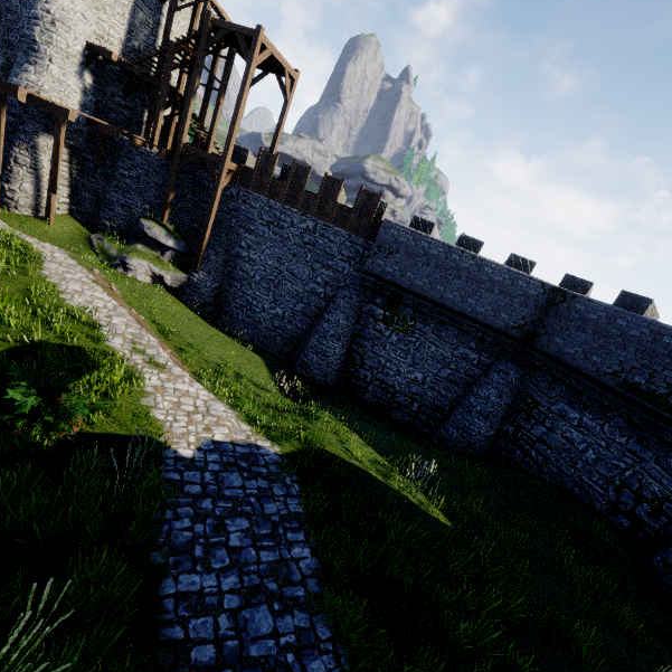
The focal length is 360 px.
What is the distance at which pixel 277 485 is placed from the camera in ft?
25.6

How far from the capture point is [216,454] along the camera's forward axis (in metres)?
7.93

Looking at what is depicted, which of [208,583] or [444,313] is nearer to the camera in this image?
[208,583]

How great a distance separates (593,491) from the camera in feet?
42.5

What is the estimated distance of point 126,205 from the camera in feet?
67.5

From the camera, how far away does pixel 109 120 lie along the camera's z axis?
21897mm

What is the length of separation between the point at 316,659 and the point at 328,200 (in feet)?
57.3

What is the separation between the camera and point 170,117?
2340 centimetres

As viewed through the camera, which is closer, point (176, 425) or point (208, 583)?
point (208, 583)

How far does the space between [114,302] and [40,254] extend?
4439 mm

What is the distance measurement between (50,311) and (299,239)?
11585mm

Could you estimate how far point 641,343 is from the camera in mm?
12268

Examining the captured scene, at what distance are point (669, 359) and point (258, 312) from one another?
700 inches

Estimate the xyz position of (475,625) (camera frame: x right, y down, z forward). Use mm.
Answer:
(2438, 5061, 6197)

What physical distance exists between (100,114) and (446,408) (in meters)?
26.1

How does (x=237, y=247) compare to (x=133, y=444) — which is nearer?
(x=133, y=444)

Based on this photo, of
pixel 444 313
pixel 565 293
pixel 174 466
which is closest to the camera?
pixel 174 466

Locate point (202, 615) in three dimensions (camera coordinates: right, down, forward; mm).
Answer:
(-1889, 3961, 4981)

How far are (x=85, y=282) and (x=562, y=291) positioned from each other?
18985 millimetres

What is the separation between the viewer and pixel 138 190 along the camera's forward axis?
20483mm

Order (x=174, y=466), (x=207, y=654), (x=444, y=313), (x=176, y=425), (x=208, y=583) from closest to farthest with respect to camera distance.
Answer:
(x=207, y=654)
(x=208, y=583)
(x=174, y=466)
(x=176, y=425)
(x=444, y=313)

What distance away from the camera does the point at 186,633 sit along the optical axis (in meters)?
4.71

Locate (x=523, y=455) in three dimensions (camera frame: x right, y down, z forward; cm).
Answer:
(804, 513, 1534)
